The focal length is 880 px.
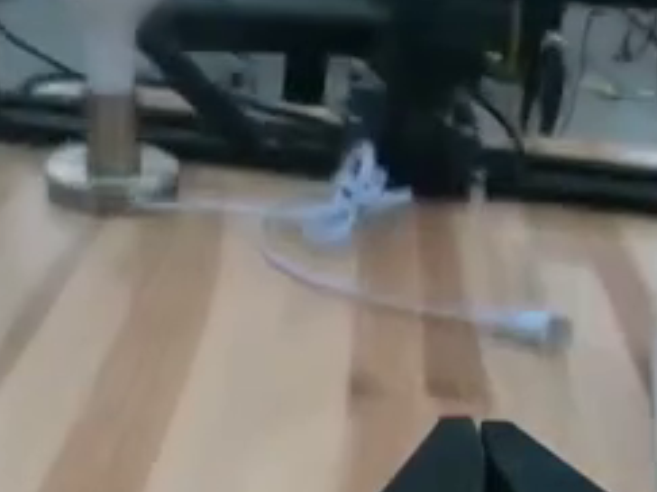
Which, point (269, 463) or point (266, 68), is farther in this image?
point (266, 68)

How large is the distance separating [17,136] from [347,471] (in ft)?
1.506

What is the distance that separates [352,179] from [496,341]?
180mm

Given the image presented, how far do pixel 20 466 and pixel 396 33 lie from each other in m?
0.428

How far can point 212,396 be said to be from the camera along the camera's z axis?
46.4 cm

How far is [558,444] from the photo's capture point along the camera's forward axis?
0.452 m

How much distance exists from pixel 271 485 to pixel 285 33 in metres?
0.706

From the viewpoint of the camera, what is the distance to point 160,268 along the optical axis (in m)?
0.581

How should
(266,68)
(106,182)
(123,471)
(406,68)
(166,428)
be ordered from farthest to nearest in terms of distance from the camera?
(266,68), (406,68), (106,182), (166,428), (123,471)

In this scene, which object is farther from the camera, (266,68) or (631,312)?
(266,68)

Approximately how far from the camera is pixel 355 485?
41.2cm

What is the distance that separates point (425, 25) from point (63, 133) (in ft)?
1.003

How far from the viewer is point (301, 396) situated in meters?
0.471

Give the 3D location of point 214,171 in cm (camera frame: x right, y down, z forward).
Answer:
(-8.9, -5.8, 72.6)

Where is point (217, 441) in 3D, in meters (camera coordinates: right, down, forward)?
(-0.054, 0.096, 0.433)

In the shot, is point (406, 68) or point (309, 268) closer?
point (309, 268)

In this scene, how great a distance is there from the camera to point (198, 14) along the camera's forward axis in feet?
3.247

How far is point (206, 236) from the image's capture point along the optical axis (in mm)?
628

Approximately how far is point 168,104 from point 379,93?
193 mm

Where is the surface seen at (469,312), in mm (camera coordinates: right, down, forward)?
(91, 43, 566)

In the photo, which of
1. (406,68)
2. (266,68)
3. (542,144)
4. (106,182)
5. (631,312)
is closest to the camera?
(631,312)

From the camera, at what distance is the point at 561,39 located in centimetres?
168.4

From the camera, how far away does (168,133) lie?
2.476 ft
